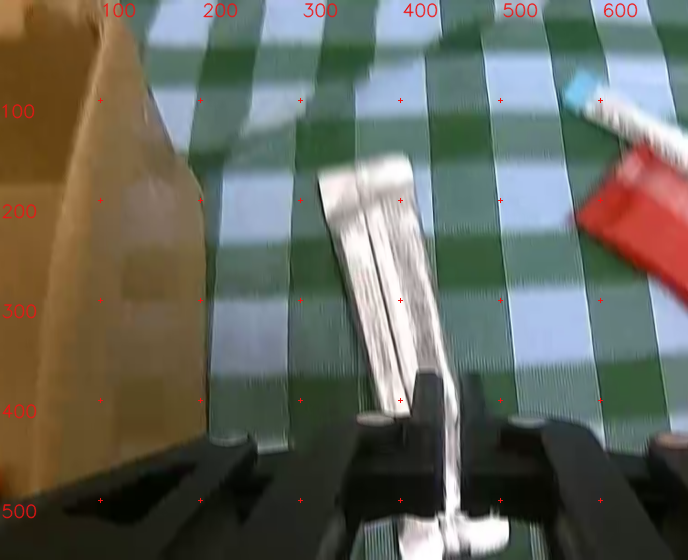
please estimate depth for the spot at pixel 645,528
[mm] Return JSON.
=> {"answer_mm": 67}
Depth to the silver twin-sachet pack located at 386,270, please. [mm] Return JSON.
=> {"answer_mm": 268}
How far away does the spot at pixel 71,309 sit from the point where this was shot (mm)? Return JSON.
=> {"answer_mm": 153}
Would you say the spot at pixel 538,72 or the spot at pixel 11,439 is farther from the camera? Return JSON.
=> {"answer": "spot at pixel 538,72"}
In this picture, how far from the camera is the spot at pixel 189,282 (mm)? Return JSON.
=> {"answer_mm": 250}
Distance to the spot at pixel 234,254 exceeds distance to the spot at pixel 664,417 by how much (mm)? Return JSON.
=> {"answer_mm": 41}
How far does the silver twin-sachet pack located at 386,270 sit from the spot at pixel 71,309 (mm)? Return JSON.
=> {"answer_mm": 142}
